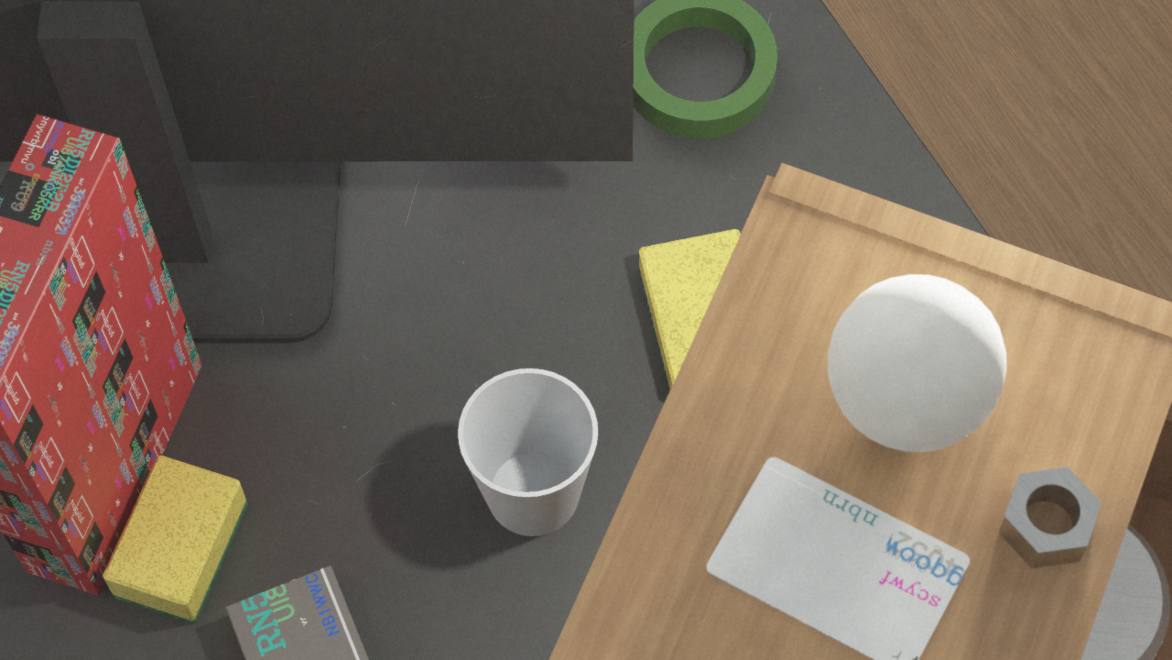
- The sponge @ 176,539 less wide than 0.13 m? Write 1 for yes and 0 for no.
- 1
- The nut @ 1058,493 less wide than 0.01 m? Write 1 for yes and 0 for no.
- 0
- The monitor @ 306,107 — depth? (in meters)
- About 1.46 m
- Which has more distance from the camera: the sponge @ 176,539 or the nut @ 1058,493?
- The sponge
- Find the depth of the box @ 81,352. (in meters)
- About 1.35 m
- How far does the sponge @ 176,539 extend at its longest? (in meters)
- About 0.09 m
